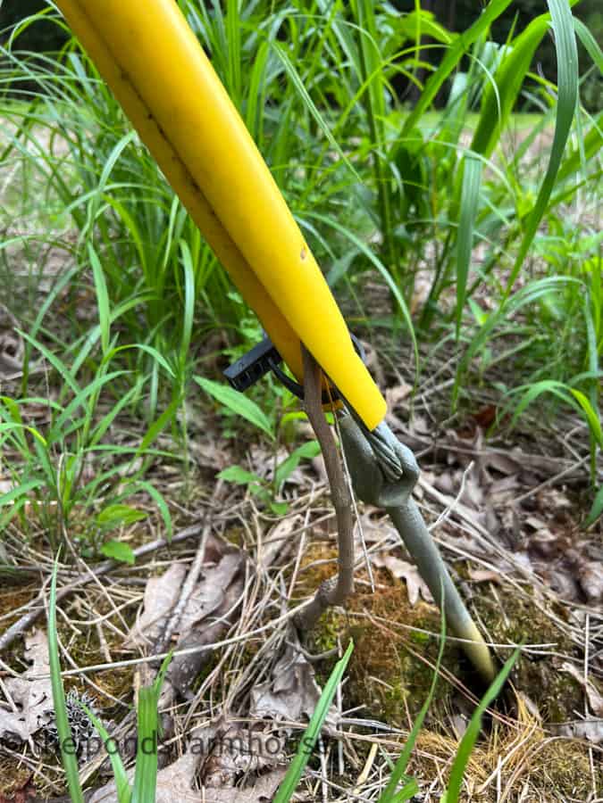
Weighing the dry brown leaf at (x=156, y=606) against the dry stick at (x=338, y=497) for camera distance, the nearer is the dry stick.
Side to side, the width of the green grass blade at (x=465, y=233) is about 1.3 cm.
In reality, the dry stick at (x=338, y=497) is 1.1 cm wide.
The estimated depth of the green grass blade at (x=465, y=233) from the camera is 65.8 cm.
